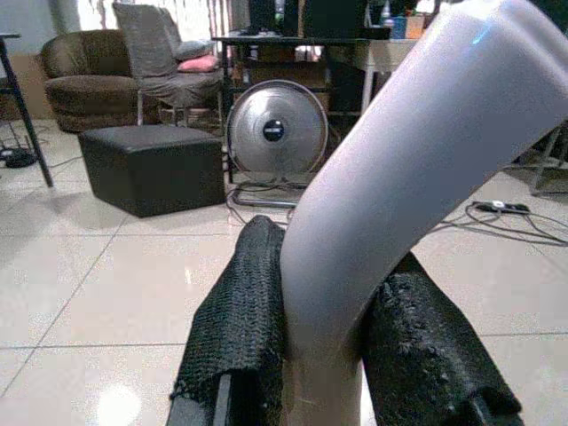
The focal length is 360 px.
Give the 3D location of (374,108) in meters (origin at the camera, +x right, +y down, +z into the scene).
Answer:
(0.016, -0.018, 0.063)

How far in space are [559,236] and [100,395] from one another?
5.005 ft

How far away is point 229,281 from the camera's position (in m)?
0.064

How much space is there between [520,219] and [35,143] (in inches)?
78.34

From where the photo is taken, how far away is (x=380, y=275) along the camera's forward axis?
0.063m

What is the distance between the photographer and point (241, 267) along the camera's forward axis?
2.63 inches

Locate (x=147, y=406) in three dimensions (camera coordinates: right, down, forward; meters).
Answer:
(-0.275, 0.390, 0.718)

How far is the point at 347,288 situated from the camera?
64 millimetres

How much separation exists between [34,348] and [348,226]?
3.341ft

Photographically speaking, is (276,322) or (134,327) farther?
(134,327)

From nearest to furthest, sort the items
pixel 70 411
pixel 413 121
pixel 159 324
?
pixel 413 121 → pixel 70 411 → pixel 159 324

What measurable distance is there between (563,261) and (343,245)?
1448mm

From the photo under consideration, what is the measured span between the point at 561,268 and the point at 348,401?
4.520 ft

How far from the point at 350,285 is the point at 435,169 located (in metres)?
0.024

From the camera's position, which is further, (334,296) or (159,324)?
(159,324)

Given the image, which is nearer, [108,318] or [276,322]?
[276,322]

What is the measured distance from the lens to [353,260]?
2.42 inches

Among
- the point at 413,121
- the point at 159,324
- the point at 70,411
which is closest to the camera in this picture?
the point at 413,121

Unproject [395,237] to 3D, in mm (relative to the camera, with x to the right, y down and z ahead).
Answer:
(19, 4, 60)

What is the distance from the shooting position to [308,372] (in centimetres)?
7.5

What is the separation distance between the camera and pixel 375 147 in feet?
0.196

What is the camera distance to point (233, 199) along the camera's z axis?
1.491 metres

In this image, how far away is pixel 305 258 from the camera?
0.212 ft
